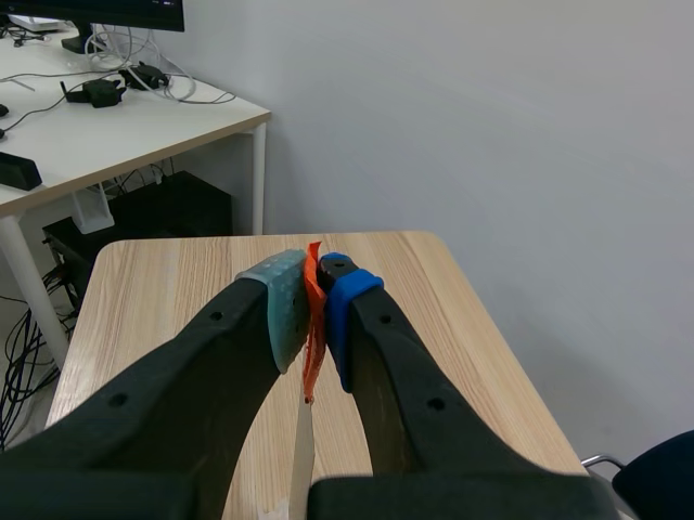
**Taking depth into account, what's the distance between pixel (168, 172) and pixel (490, 263)? Roughly is fine.**
104 cm.

**How far is pixel (184, 221) from pixel (84, 105)? Roughly is fine.**
37 cm.

**What's the 3D distance pixel (204, 239) to pixel (407, 270)? Roughly is fine.**
35 cm.

